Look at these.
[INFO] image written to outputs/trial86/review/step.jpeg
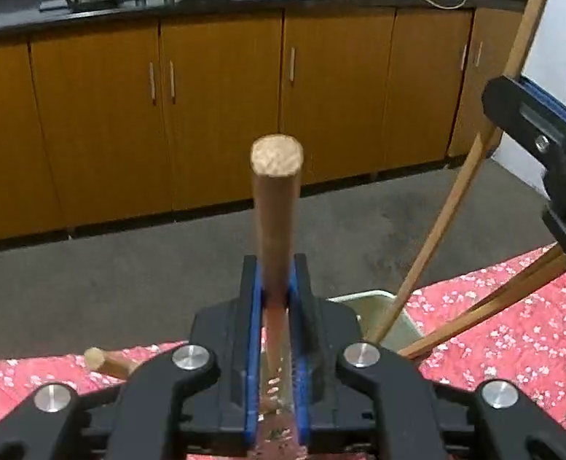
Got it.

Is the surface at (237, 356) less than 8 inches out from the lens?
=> yes
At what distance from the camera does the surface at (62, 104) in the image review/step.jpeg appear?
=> 44.5 inches
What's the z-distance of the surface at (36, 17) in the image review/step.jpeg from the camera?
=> 39.0 inches
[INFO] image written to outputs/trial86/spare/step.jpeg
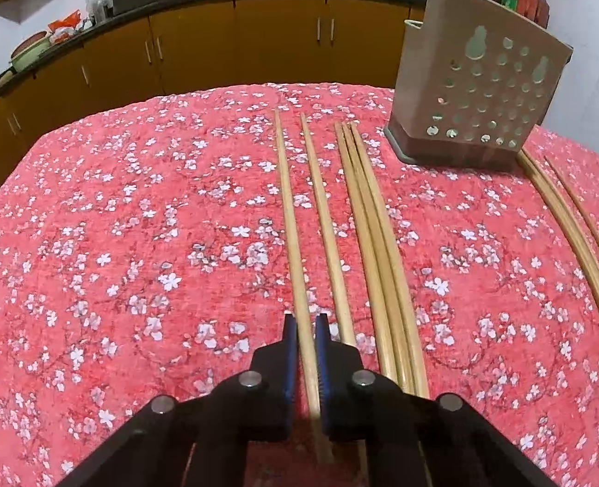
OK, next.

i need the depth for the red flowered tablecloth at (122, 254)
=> 6.0 inches
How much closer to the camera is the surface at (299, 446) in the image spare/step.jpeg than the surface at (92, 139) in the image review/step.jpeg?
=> 45.0 inches
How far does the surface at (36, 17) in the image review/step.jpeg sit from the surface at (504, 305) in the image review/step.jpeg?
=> 50.0 inches
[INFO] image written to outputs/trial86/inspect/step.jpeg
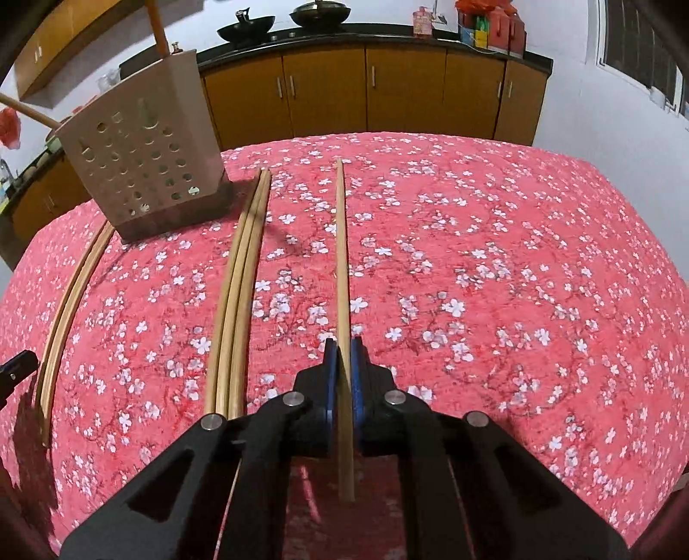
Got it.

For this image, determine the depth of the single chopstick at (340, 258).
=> 6.5 inches
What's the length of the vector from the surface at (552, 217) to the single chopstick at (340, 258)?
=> 8.3 inches
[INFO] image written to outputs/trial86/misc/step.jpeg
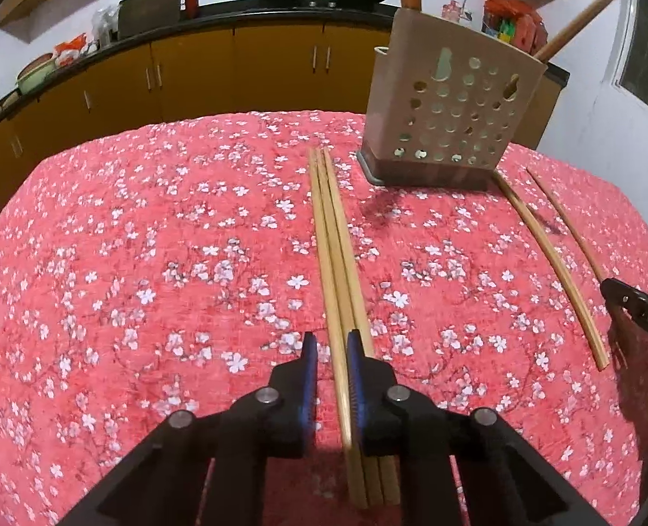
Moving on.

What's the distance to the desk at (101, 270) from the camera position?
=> 5.9 inches
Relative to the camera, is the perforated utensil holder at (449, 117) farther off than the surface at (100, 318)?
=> yes
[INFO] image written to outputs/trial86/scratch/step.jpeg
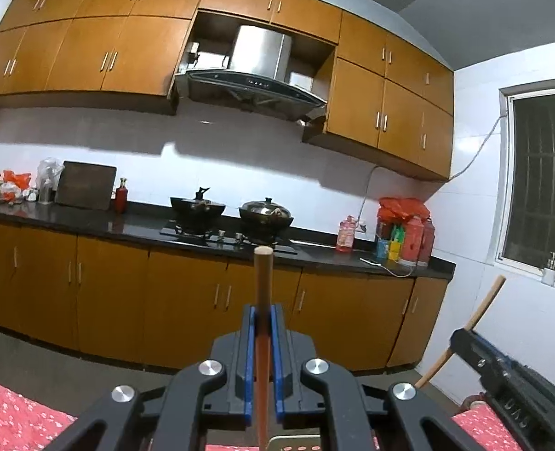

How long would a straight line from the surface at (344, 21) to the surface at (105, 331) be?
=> 92.8 inches
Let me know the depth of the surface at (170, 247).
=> 48.1 inches
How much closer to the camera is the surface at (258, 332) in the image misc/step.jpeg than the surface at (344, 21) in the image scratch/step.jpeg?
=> 54.1 inches
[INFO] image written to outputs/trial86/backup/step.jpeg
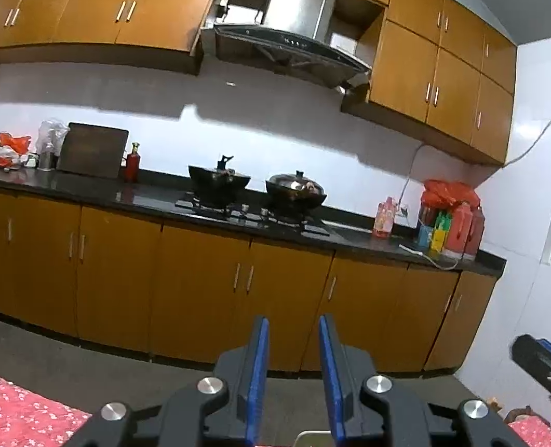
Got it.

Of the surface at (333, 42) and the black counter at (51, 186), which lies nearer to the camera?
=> the black counter at (51, 186)
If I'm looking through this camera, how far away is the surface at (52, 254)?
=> 46.2 inches
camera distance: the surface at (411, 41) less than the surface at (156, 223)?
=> no
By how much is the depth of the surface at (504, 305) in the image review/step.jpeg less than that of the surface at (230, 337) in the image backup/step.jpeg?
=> 47.4 inches
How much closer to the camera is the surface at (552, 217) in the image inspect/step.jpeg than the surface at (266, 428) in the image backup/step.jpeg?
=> 35.9 inches
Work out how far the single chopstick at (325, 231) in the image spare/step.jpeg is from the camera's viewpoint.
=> 6.2 inches
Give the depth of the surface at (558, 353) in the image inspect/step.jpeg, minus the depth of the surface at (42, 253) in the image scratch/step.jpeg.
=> -36.1 inches
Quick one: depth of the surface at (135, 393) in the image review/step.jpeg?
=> 3.1 inches
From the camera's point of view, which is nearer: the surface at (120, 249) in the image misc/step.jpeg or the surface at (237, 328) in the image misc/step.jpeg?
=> the surface at (237, 328) in the image misc/step.jpeg
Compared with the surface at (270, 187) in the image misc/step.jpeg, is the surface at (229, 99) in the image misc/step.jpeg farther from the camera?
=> yes
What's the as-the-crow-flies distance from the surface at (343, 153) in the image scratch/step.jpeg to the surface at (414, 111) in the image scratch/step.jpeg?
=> 24.7 inches
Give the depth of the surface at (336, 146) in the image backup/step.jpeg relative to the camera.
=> 74.3 inches
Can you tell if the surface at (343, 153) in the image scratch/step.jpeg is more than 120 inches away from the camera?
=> no
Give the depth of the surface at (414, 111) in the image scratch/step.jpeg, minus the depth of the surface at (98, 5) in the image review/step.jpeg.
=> 25.8 inches
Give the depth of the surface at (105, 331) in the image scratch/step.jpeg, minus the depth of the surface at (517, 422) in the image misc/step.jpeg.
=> 42.0 inches
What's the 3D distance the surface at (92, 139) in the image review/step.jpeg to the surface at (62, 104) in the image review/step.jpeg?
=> 5.8 inches
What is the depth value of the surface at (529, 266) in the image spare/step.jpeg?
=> 5.8 inches
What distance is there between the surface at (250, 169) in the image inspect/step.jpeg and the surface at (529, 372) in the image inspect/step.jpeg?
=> 11.6 inches
